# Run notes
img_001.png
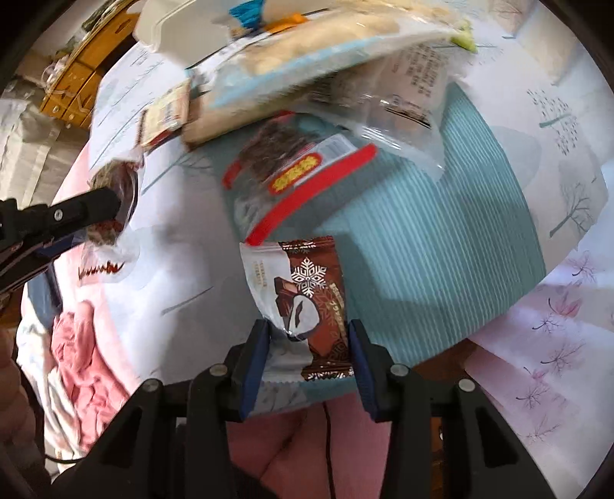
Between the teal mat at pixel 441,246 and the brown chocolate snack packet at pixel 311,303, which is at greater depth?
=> The teal mat.
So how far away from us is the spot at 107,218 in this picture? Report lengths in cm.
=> 9.2 centimetres.
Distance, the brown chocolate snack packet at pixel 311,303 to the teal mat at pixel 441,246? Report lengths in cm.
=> 10.7 centimetres.
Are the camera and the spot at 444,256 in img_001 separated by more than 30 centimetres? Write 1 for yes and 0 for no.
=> 0
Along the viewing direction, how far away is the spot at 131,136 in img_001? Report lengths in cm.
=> 19.9 centimetres.
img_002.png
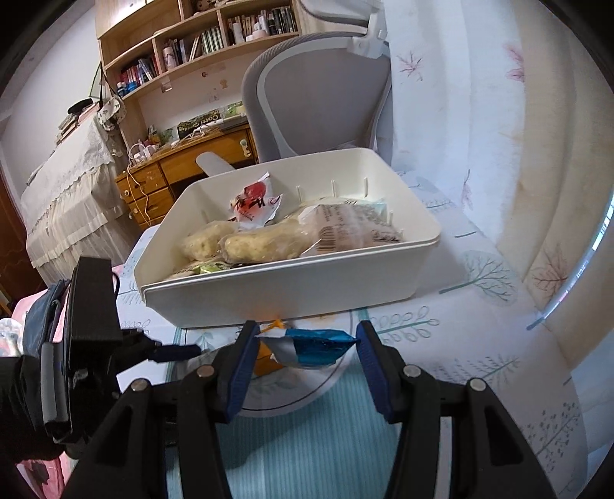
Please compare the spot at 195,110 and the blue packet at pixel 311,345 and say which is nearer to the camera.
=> The blue packet at pixel 311,345.
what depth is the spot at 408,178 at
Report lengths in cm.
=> 43.6 centimetres.
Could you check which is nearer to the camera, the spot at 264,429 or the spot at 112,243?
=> The spot at 264,429.
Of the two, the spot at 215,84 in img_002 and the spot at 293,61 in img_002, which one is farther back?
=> The spot at 215,84 in img_002.
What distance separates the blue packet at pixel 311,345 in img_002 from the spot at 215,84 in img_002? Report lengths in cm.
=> 170.4 centimetres.
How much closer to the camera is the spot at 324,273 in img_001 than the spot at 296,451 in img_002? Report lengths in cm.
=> 3.2 centimetres.
